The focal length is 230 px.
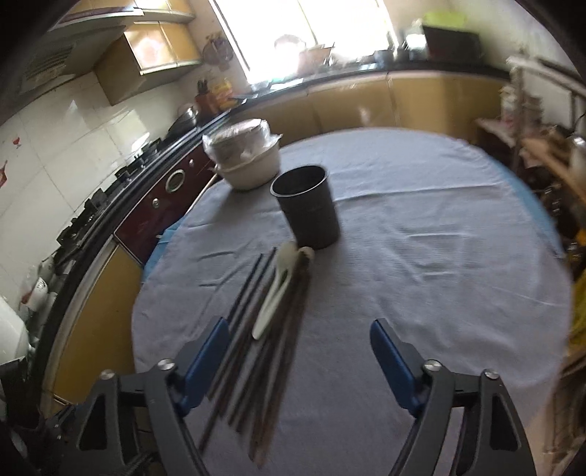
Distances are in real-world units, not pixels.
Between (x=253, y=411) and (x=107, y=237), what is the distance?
1.682ft

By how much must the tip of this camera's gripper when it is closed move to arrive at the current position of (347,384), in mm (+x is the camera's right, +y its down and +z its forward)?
(47, 85, 59)

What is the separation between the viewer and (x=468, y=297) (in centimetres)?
19.7

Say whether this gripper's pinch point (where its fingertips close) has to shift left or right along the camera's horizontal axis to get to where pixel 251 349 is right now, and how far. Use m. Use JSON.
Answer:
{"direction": "left", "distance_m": 0.054}

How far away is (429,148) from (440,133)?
2.668 feet

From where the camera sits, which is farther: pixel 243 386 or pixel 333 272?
pixel 333 272

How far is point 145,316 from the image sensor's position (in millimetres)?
339

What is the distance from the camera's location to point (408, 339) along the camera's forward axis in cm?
19.7

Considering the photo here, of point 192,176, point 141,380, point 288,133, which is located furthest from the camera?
point 288,133

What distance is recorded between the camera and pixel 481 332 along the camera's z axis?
0.167m

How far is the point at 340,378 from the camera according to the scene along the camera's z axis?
0.194 metres

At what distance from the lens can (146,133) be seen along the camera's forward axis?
1.025 meters

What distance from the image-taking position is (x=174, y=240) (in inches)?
18.78

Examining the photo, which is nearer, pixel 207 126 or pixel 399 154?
pixel 399 154

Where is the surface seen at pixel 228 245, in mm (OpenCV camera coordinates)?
(-123, -23, 392)

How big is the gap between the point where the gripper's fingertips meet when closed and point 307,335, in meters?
0.119

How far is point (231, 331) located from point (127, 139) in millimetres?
1351

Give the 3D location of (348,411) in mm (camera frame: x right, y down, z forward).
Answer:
(47, 142, 170)

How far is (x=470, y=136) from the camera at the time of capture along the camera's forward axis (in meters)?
0.868

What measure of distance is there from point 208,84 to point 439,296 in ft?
6.295

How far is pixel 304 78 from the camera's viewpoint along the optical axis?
41.30 inches

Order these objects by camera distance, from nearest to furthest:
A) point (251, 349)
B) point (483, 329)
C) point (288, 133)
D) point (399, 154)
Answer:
point (483, 329) < point (251, 349) < point (399, 154) < point (288, 133)

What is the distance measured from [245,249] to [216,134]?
298 millimetres

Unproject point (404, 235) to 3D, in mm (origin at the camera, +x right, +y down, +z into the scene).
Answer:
(149, -32, 285)

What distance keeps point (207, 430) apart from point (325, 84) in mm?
1271

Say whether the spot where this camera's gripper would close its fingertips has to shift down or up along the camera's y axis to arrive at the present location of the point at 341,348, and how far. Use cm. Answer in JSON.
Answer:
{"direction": "down", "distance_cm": 5.6}
